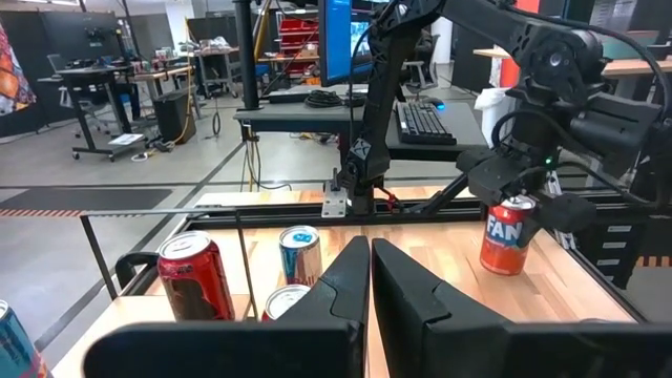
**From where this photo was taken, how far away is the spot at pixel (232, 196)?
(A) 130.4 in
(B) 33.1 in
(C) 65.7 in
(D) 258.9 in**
B

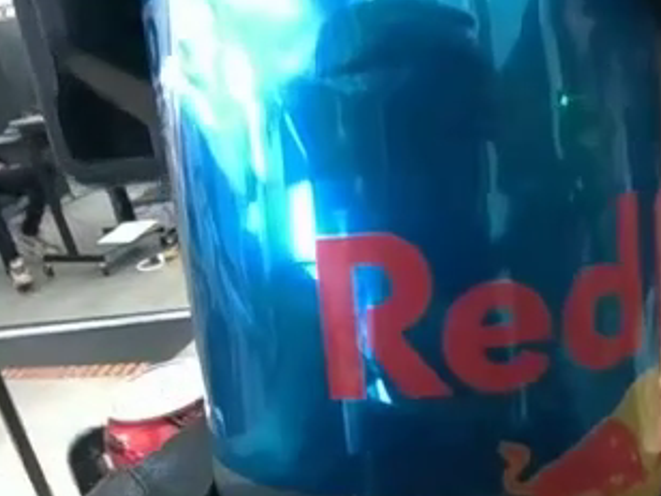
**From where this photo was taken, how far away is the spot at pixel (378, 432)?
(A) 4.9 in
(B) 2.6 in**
B

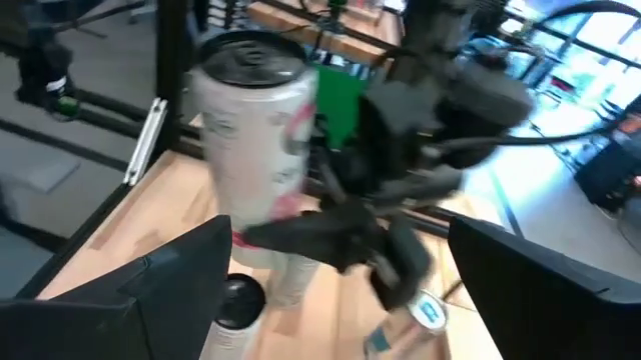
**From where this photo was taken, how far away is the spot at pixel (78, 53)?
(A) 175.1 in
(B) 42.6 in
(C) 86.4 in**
C

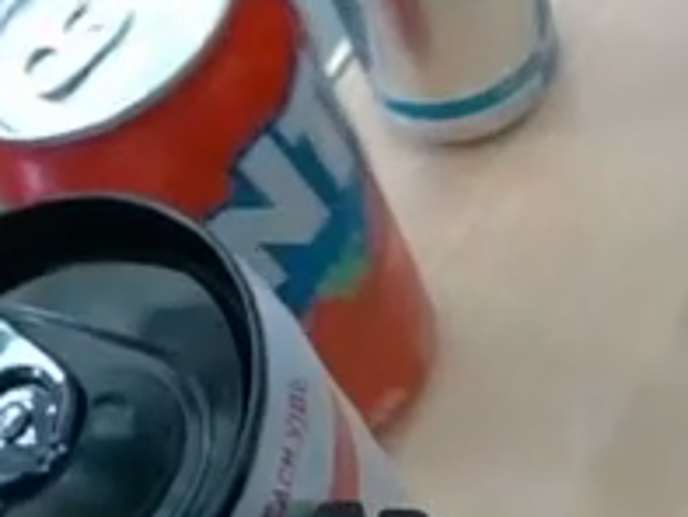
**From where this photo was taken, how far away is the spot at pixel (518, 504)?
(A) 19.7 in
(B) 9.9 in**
B

